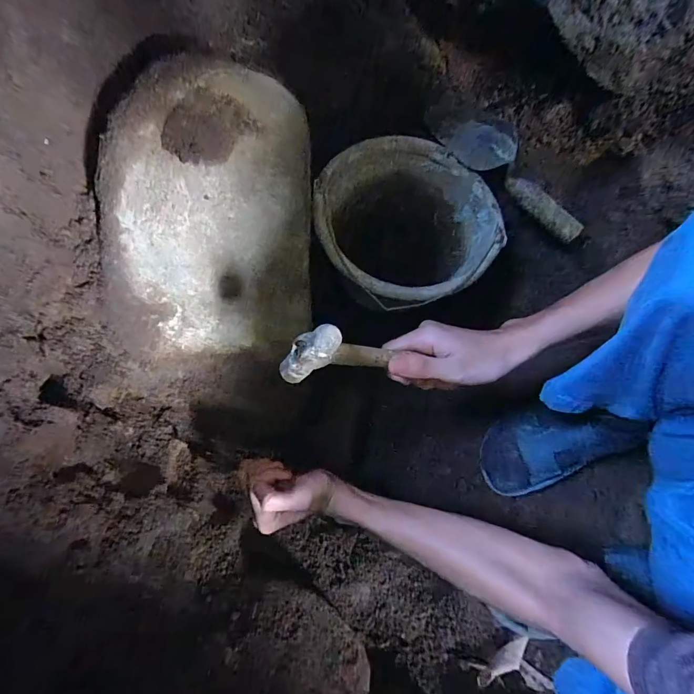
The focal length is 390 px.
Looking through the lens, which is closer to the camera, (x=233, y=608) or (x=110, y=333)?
(x=233, y=608)

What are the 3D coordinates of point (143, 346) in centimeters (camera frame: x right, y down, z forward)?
(-24.2, 0.0, 46.4)

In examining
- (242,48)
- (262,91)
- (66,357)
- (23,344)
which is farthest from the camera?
(242,48)

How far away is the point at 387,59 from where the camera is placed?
1.751 ft

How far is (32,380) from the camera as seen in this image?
0.348 meters

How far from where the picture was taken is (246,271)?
0.423 metres

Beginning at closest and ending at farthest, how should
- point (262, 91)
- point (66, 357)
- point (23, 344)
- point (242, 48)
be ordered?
point (23, 344), point (262, 91), point (66, 357), point (242, 48)

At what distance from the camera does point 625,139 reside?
50.2 cm

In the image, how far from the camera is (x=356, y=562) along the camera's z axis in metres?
0.523

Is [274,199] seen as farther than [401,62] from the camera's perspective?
No

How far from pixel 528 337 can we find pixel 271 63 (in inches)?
19.01

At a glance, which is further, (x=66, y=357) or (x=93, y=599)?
(x=66, y=357)

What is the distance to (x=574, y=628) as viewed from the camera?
310 mm

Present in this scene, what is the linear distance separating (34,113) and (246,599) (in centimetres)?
52.5

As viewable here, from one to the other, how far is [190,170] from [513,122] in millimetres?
451

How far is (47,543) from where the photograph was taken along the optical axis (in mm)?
336

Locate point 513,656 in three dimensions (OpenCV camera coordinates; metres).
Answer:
(0.210, 0.391, 0.492)

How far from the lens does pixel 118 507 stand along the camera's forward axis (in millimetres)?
382

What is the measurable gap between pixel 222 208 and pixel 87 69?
199 mm

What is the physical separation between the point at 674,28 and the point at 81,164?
60.1 cm

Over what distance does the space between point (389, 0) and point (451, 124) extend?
0.545ft

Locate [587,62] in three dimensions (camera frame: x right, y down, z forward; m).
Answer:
(0.253, -0.300, 0.411)

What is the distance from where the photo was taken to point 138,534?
388mm
